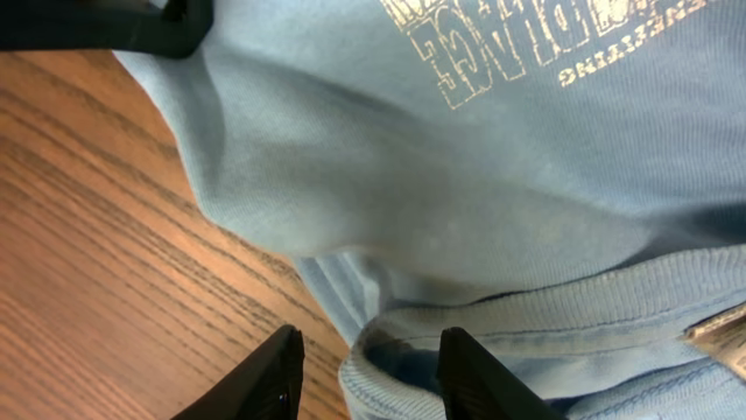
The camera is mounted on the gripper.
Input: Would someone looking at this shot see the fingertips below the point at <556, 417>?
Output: no
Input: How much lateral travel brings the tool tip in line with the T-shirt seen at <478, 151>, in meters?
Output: 0.031 m right
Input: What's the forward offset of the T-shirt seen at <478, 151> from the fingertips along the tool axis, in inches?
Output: 1.3 in
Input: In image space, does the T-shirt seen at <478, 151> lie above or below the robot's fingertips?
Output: above
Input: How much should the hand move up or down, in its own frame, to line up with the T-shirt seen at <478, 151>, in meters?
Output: 0.041 m up
